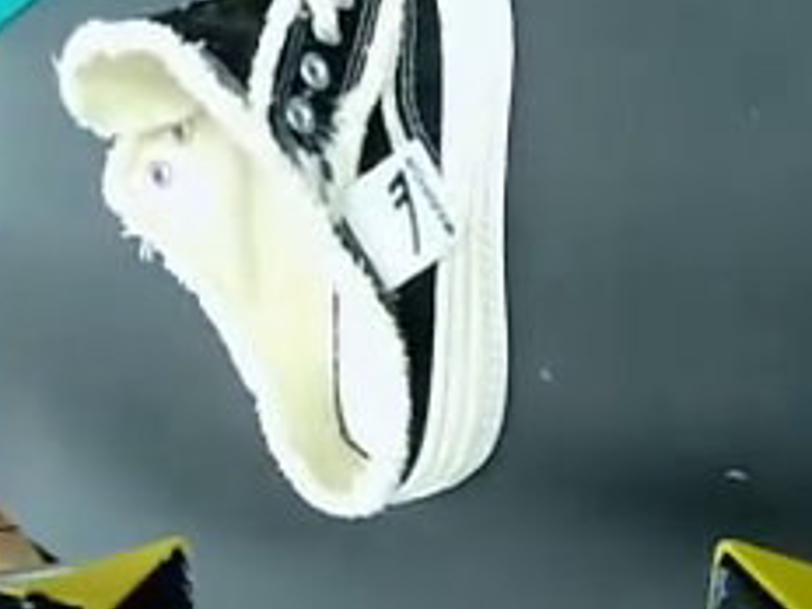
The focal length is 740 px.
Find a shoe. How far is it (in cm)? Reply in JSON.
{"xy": [306, 120], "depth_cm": 20.2}
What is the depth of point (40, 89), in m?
0.537
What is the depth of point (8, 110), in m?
0.583
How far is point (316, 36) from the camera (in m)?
0.213
